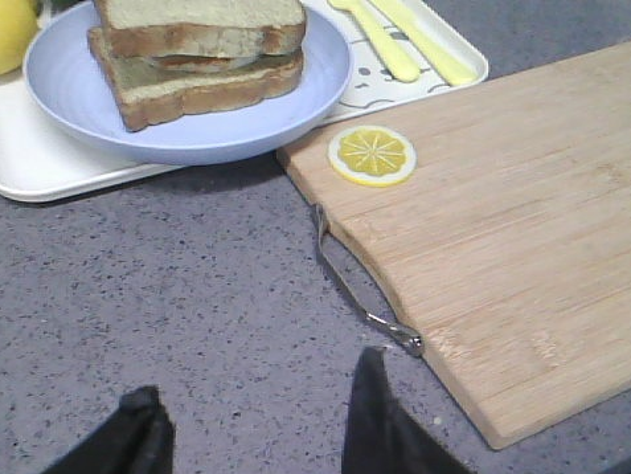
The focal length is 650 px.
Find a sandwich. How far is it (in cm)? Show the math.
Location: (173, 58)
Endpoints: (99, 65), (302, 65)
Size in the image = 302 - 99 = 203 px
Actual size ≈ 14.1 cm
Depth = focal length × actual size / size in the image = 650 × 14.1 / 203 = 45.1 cm
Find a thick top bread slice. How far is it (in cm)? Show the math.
Location: (142, 27)
Endpoints: (105, 29), (304, 29)
Size in the image = 304 - 105 = 199 px
Actual size ≈ 13.1 cm
Depth = focal length × actual size / size in the image = 650 × 13.1 / 199 = 42.8 cm
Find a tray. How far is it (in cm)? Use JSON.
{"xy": [33, 162], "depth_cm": 42.7}
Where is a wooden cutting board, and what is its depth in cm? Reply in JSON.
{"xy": [532, 245], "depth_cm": 38.0}
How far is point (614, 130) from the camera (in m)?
0.45
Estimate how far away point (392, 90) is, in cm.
49.7
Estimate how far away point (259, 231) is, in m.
0.40
